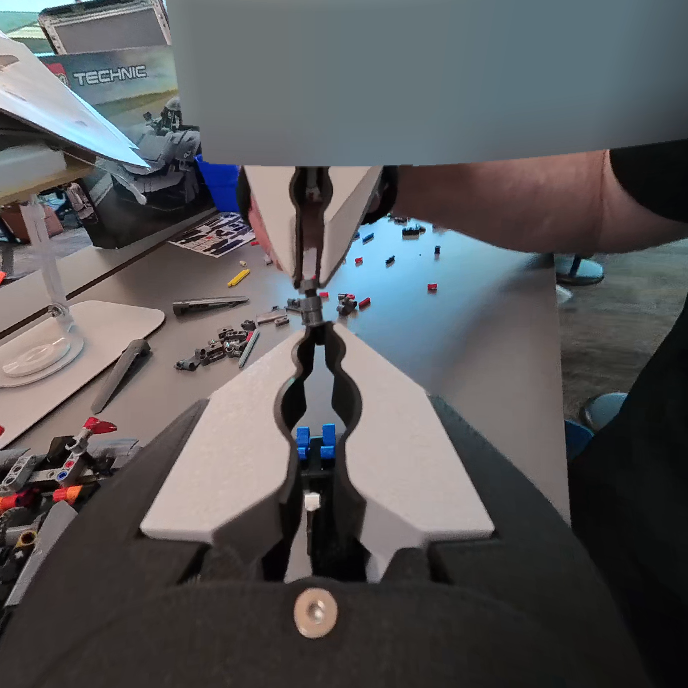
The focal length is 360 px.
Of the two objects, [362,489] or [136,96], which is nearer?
[362,489]

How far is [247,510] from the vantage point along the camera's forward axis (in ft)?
0.208

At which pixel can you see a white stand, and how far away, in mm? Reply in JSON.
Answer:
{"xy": [30, 354], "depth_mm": 344}

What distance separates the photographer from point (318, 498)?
192mm

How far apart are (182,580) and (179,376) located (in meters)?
0.291

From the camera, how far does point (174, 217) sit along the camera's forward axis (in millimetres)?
694

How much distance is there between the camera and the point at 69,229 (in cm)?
350.2

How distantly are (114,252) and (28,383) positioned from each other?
361 mm

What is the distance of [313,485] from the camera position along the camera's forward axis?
0.207m

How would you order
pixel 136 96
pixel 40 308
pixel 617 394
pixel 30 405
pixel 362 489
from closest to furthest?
pixel 362 489 < pixel 30 405 < pixel 40 308 < pixel 136 96 < pixel 617 394

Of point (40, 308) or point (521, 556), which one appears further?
point (40, 308)

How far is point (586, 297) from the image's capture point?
1717mm

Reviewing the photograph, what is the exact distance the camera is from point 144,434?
26.0 centimetres

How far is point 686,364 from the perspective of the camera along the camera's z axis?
222mm

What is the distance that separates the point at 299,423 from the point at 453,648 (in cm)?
21.9

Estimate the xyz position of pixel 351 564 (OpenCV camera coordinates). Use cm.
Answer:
(0.2, 11.4, 17.7)

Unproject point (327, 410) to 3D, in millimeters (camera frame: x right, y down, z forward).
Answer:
(-15, 52, 267)

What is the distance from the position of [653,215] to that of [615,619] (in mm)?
378
